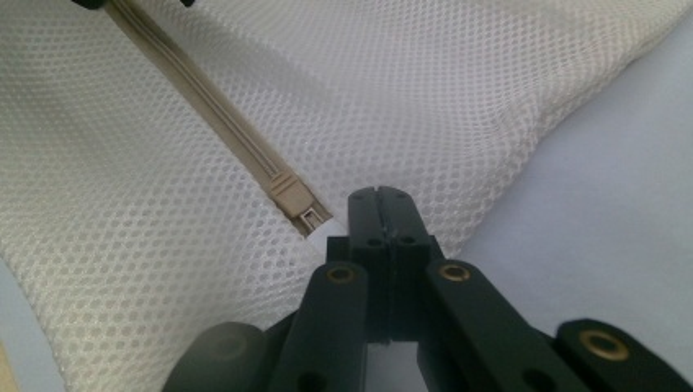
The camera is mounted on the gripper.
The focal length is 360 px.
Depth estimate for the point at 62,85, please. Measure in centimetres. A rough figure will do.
14 centimetres
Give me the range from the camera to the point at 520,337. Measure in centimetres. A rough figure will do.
5 centimetres
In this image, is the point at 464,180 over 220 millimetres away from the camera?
no
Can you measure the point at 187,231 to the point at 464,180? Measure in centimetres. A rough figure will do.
8 centimetres
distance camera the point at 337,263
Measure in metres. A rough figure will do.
0.07 metres
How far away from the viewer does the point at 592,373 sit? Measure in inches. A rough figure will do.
2 inches
